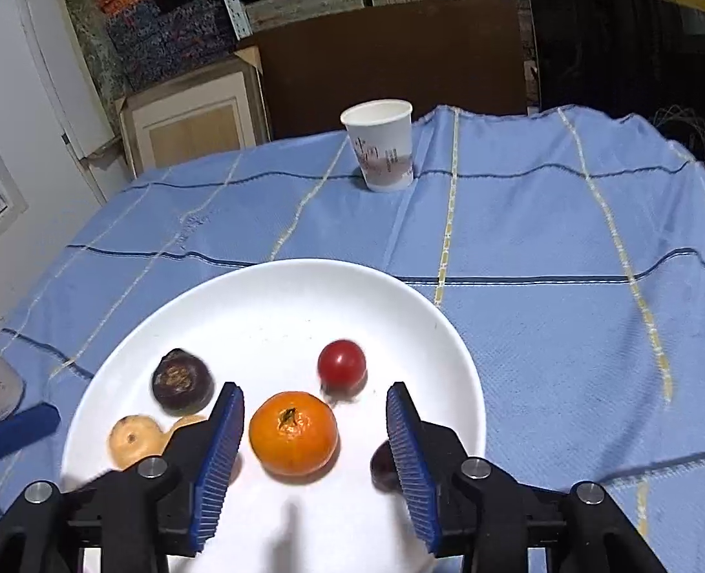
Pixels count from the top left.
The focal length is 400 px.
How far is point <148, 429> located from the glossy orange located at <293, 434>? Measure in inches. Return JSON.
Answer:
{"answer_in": 3.5}
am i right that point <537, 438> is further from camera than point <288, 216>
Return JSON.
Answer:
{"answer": false}
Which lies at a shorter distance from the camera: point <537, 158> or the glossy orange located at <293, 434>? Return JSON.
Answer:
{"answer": "glossy orange located at <293, 434>"}
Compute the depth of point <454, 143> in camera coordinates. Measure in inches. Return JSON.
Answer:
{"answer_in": 18.0}
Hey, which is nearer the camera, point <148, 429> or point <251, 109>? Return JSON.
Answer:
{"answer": "point <148, 429>"}
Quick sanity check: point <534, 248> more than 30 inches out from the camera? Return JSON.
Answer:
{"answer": false}
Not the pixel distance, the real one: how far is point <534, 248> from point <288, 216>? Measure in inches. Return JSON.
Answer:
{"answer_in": 9.7}
